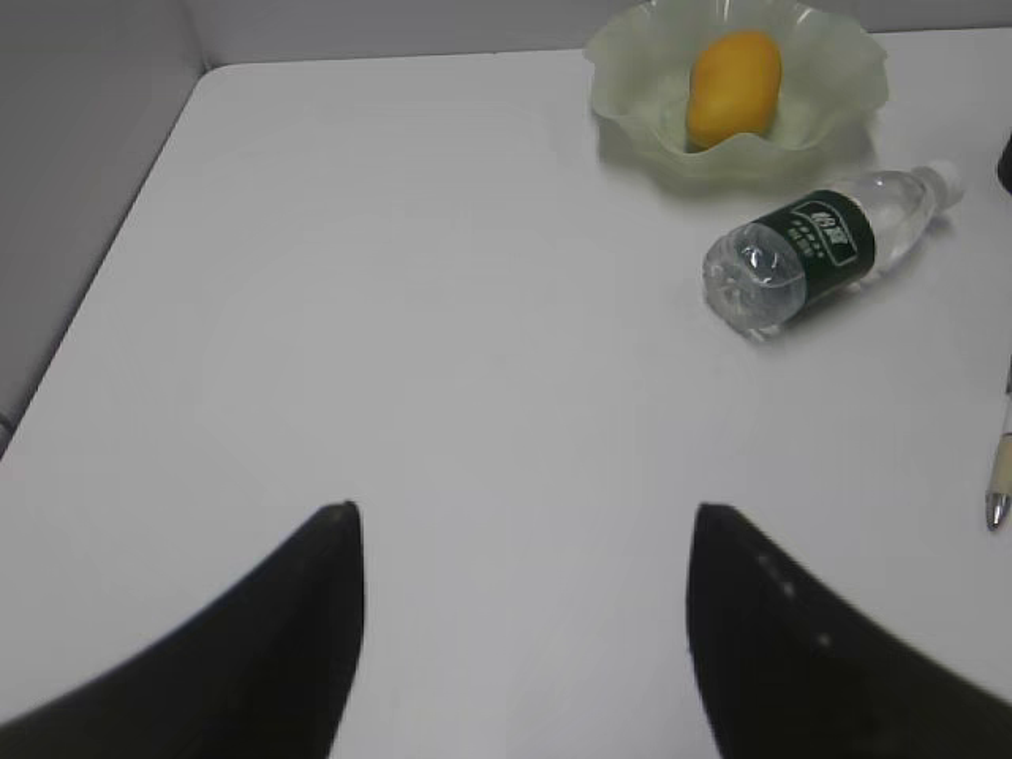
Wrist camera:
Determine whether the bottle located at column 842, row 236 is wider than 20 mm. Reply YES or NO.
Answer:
YES.
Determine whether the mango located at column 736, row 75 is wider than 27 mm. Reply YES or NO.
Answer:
YES.
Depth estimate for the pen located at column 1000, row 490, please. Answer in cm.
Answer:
36.5 cm.
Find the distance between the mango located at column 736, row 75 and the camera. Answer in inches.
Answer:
21.1 in.
